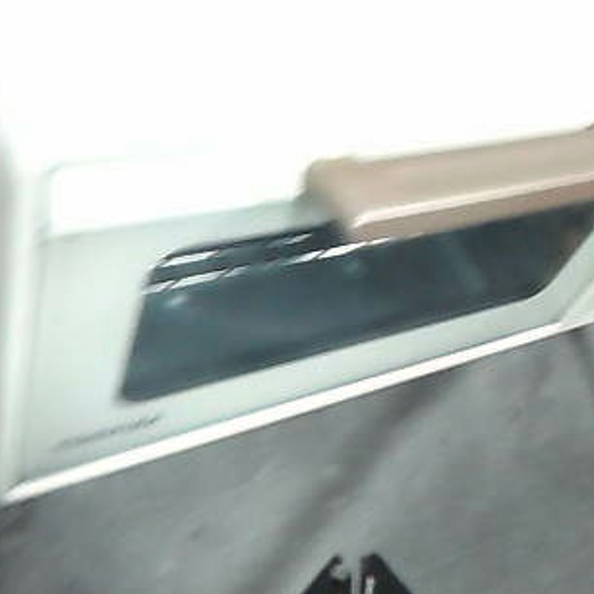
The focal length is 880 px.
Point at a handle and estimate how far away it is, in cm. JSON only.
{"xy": [430, 192], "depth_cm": 25.8}
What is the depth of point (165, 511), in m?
0.386
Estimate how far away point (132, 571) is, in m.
0.365
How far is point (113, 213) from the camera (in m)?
0.227
